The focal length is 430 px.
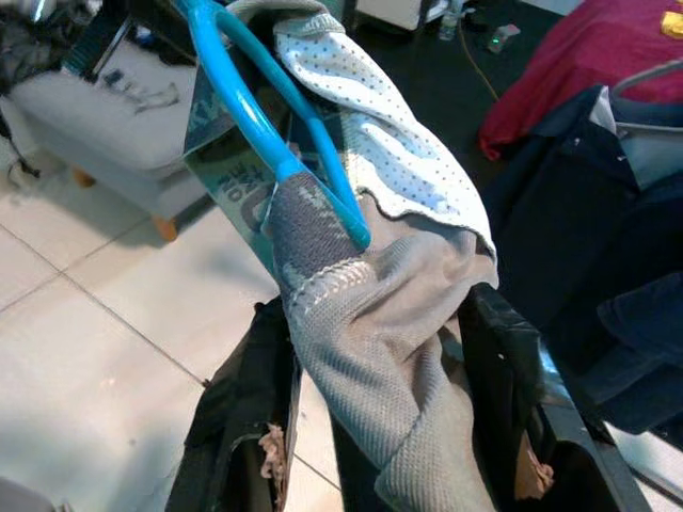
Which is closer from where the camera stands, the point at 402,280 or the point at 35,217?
the point at 402,280

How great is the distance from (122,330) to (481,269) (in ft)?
3.007

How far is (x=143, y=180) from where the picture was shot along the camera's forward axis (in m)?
0.856

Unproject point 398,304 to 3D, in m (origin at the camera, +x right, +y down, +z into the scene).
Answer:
(0.011, 0.011, 0.081)

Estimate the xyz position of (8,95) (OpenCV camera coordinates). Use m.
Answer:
(-0.704, -0.321, 0.903)

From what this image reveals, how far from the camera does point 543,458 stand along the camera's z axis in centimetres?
6.7

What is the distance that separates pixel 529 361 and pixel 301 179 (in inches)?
2.09

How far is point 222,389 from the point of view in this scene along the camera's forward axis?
0.226ft

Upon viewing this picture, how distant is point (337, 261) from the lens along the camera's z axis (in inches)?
2.80

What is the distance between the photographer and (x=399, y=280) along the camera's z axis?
0.077 metres

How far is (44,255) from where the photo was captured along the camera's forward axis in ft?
3.119

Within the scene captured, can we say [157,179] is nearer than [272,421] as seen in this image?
No

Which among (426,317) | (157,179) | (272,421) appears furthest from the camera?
(157,179)

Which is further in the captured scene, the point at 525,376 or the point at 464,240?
the point at 464,240

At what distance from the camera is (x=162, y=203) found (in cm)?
87.1

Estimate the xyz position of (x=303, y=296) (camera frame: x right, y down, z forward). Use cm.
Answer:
(-0.6, 0.7, 6.7)

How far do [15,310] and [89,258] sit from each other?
6.73 inches

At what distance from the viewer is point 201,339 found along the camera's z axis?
889mm

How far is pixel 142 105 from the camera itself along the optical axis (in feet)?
2.862

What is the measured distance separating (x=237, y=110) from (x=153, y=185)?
845 millimetres

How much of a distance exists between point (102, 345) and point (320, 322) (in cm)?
93.2

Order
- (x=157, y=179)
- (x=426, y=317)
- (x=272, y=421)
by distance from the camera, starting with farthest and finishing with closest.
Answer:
(x=157, y=179) → (x=426, y=317) → (x=272, y=421)

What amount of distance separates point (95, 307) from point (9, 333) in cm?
15.3
